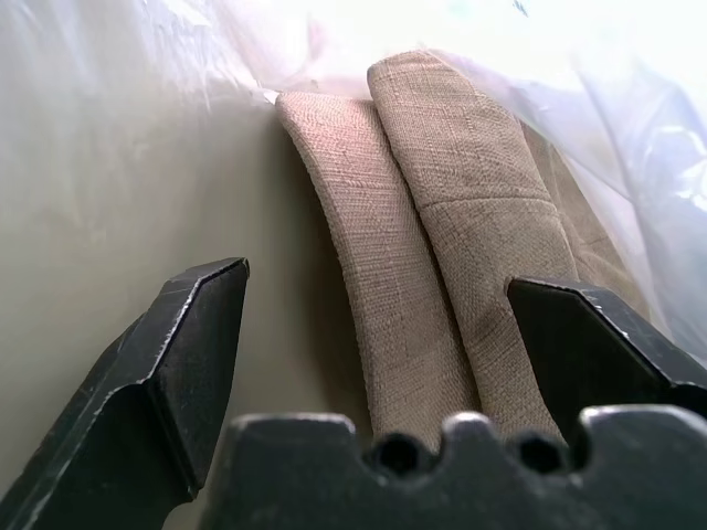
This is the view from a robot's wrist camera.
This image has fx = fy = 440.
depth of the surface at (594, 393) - 7 centimeters
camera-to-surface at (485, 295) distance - 11 centimeters
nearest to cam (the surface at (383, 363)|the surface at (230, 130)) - the surface at (383, 363)
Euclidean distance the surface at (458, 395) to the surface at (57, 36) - 12 centimeters
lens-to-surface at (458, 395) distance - 11 centimeters
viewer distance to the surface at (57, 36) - 9 centimeters
